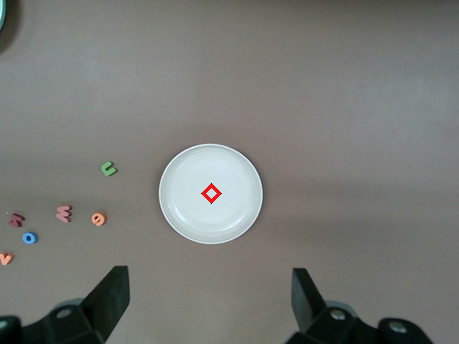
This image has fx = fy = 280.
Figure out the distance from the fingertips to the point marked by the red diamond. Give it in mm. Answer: about 388 mm
